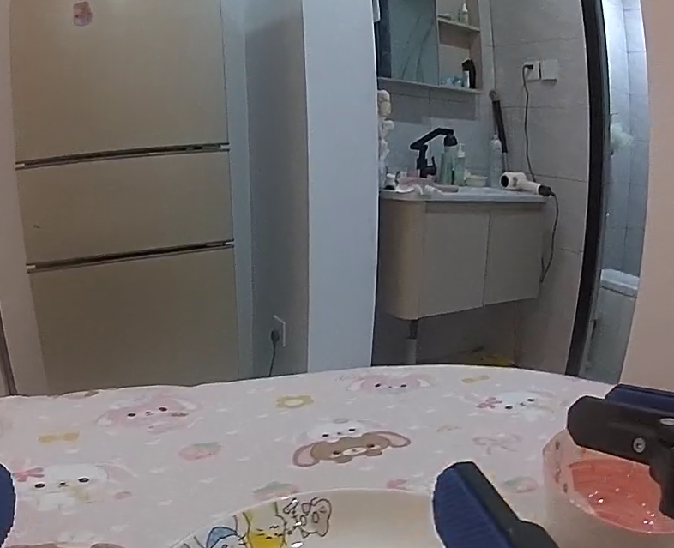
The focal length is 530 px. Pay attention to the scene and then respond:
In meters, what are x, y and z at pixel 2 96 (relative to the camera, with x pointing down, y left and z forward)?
(-0.571, 0.980, 1.303)

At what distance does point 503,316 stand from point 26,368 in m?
2.004

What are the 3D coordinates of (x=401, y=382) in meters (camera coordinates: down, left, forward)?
(0.108, -0.068, 0.529)

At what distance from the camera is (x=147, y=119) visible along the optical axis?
1.125 m

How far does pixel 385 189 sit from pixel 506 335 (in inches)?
44.32

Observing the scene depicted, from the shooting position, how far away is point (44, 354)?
110.4cm

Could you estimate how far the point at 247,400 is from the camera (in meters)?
0.468

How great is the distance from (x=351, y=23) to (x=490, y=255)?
924 millimetres

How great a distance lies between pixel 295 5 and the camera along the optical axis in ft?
4.487

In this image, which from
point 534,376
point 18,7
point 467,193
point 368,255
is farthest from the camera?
point 467,193

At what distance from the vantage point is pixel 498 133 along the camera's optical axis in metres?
2.292

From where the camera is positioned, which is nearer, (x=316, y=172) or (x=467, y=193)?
(x=316, y=172)

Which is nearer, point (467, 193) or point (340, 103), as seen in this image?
point (340, 103)

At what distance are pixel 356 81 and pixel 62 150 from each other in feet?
2.732

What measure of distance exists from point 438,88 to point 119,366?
1.665 meters

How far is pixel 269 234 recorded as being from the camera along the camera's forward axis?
1.718m

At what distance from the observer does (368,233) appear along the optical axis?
62.01 inches

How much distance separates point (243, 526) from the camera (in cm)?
23.6

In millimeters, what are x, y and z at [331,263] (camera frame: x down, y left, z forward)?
(-30, 16, 1534)

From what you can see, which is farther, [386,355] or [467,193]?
[386,355]

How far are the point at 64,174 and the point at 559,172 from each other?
6.049ft

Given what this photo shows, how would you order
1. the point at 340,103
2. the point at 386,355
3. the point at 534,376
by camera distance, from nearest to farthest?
the point at 534,376, the point at 340,103, the point at 386,355

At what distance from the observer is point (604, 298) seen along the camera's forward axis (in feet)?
7.451
